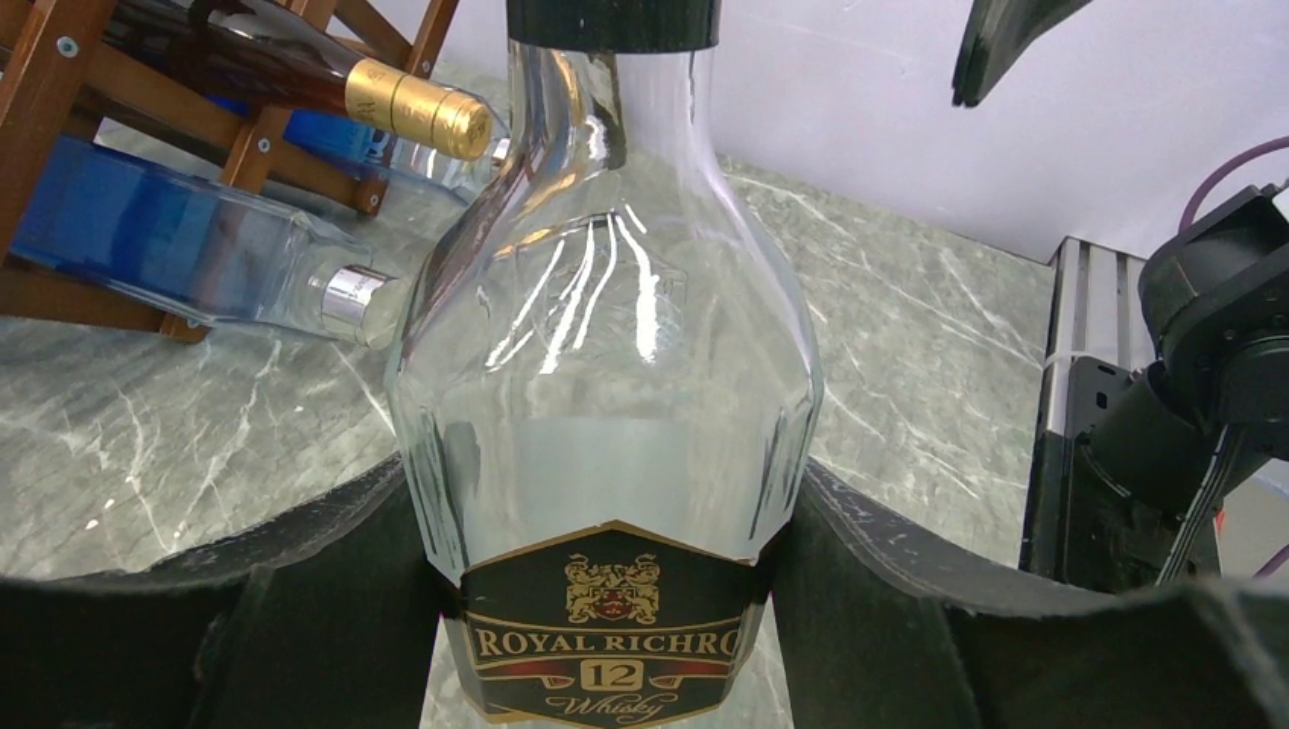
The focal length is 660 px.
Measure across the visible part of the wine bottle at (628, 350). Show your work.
True span ≈ 6.1 cm
Endpoints: (392, 410), (805, 307)
Apparent span = √((805 - 392)² + (410 - 307)²) = 426 px
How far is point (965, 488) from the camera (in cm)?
34.6
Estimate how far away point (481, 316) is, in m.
0.084
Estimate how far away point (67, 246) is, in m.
0.289
